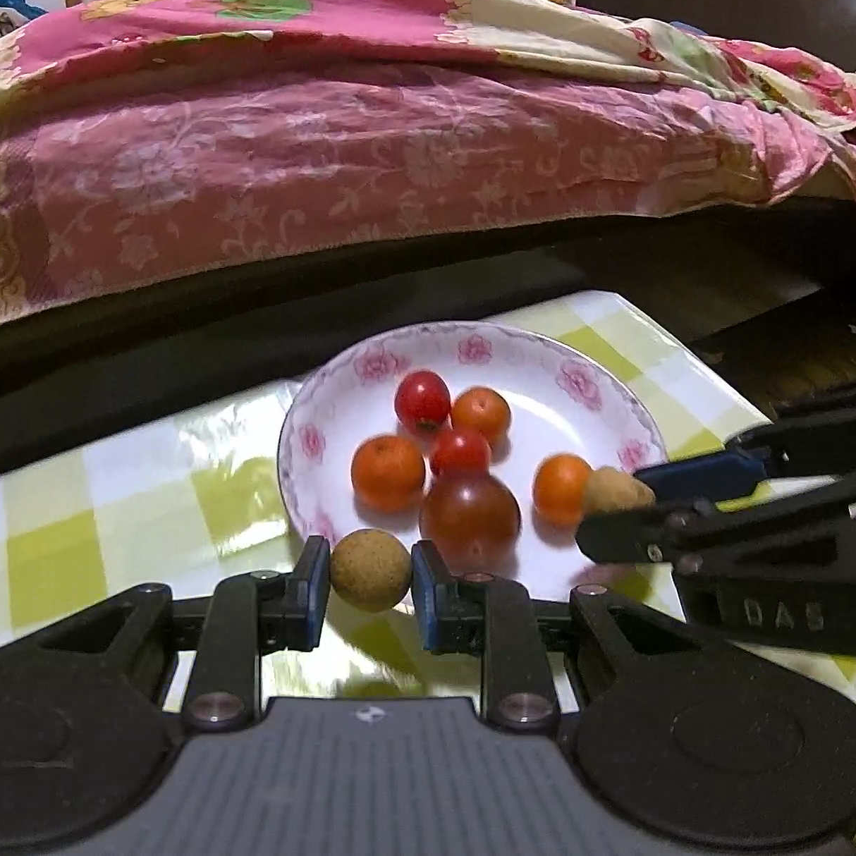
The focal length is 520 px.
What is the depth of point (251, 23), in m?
0.272
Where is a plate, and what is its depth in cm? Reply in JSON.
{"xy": [567, 402], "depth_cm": 27.5}
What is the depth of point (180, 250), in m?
0.257
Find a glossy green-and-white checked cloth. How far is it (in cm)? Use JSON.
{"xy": [175, 500], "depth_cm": 25.2}
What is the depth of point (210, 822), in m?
0.040
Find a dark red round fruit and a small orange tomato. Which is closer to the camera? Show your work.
Dark red round fruit: at (422, 402), depth ~ 26.0 cm
Small orange tomato: at (563, 475), depth ~ 21.9 cm
Compare the depths: 21.9 < 26.0
Closer to the camera: small orange tomato
